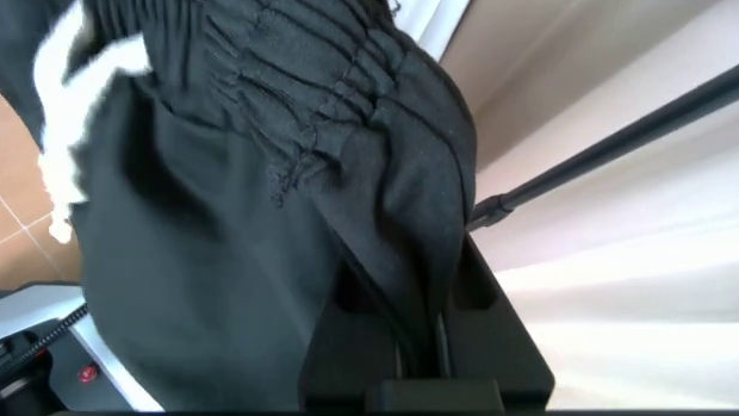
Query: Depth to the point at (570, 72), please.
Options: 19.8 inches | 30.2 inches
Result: 19.8 inches
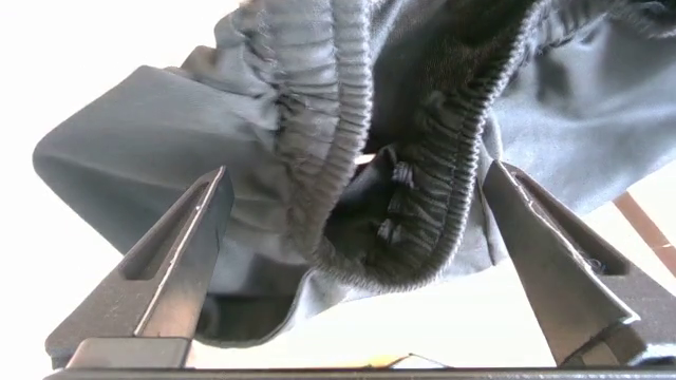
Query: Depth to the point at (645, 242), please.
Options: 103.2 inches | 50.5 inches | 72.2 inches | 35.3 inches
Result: 50.5 inches
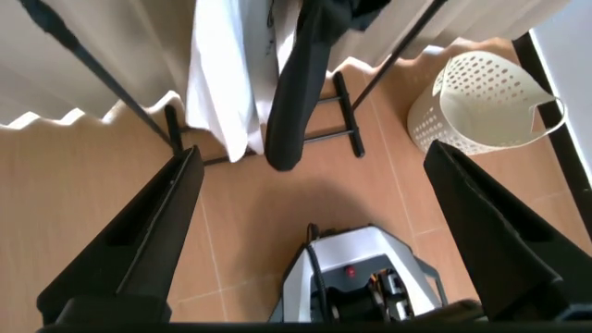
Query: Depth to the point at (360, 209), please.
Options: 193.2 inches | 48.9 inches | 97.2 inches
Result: 48.9 inches
